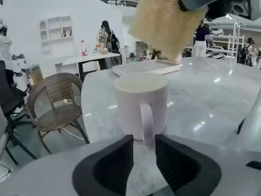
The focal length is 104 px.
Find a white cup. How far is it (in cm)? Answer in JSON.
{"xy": [139, 102], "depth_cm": 13.3}
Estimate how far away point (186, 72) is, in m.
0.507
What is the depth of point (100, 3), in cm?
266.0
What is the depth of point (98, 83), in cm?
40.9
